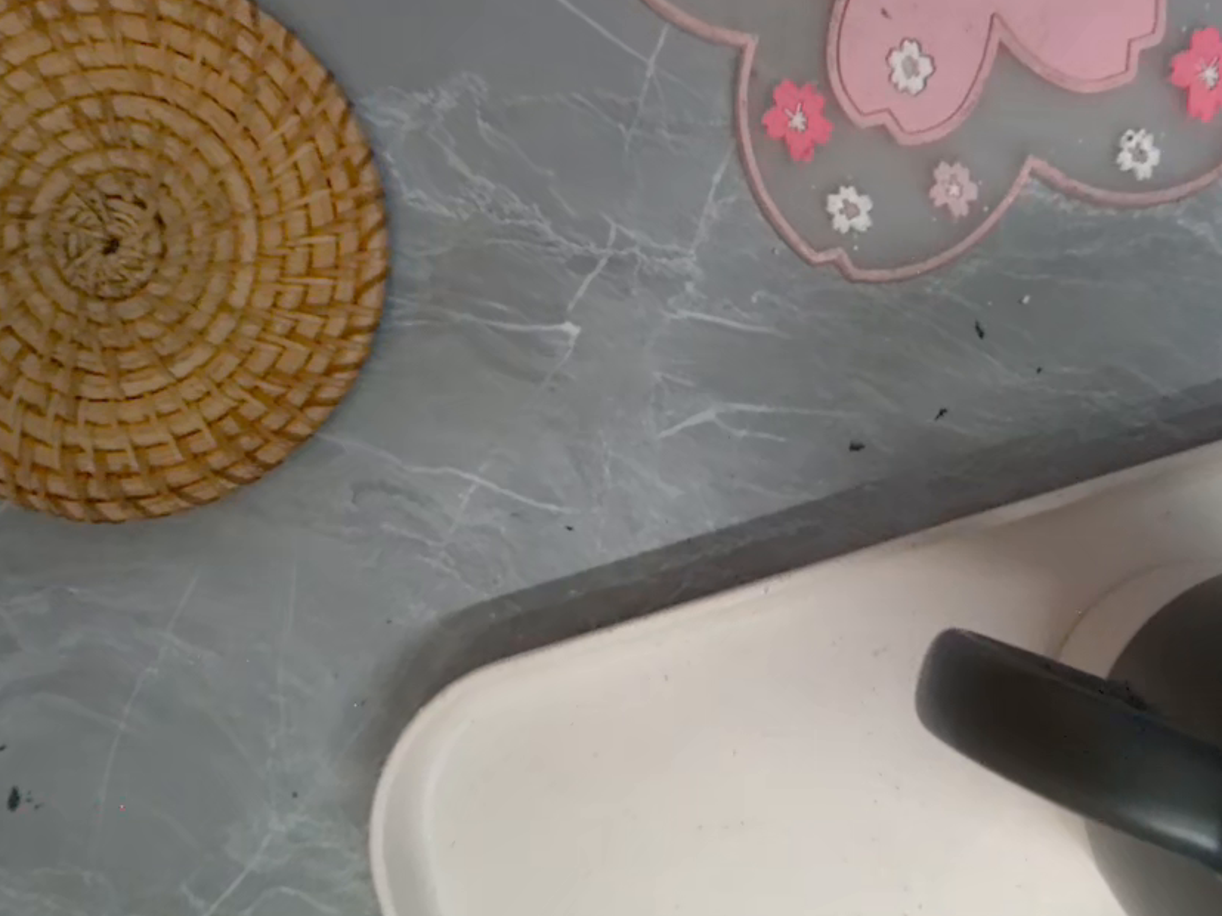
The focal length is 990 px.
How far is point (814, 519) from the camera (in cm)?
21.8
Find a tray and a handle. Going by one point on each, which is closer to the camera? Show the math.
Tray: pixel (673, 813), depth ≈ 21.5 cm
Handle: pixel (1008, 708), depth ≈ 13.9 cm
Compare the depths: 13.9 < 21.5
Answer: handle
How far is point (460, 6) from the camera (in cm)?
21.2
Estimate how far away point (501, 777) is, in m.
0.212
